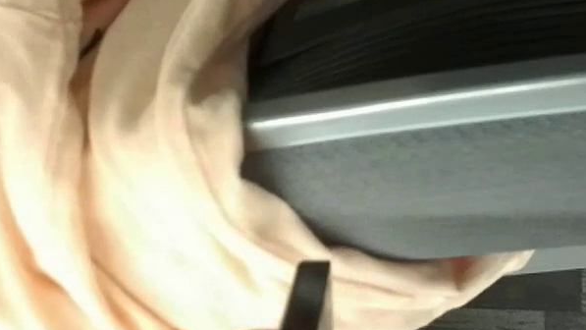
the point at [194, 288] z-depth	8 inches
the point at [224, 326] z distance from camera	8 inches
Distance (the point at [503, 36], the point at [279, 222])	12 inches
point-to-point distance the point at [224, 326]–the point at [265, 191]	2 inches
